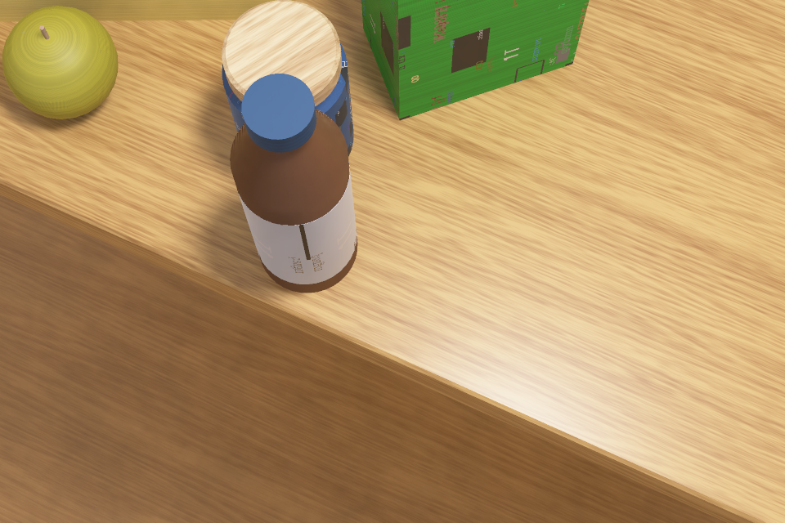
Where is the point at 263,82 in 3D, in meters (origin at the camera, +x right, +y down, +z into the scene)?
(-0.053, -0.074, 0.528)

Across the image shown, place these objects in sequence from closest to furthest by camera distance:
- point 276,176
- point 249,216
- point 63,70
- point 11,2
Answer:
point 276,176
point 249,216
point 63,70
point 11,2

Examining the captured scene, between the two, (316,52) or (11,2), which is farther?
(11,2)

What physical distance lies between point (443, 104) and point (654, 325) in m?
0.167

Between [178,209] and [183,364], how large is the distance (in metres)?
0.843

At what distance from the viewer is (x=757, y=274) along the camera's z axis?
0.677 meters

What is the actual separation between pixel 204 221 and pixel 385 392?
83.2 centimetres

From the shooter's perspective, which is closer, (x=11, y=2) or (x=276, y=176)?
(x=276, y=176)

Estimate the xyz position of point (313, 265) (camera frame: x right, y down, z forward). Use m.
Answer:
(-0.039, 0.002, 0.635)

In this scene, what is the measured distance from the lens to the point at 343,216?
0.605 m

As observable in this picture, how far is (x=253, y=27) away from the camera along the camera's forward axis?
2.005ft

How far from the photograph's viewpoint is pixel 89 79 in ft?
2.203

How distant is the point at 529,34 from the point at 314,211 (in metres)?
0.171

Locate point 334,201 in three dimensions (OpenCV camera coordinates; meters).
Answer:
(-0.026, -0.027, 0.578)

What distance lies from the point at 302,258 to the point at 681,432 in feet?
0.694

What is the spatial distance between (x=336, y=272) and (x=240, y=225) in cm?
6.5

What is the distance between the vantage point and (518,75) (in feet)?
2.317

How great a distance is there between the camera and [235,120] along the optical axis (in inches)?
25.35

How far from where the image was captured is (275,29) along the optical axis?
0.611 m

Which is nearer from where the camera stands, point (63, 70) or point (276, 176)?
point (276, 176)

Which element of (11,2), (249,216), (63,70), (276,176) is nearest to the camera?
(276,176)

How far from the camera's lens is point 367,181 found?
69.6 centimetres

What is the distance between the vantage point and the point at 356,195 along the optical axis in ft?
2.275
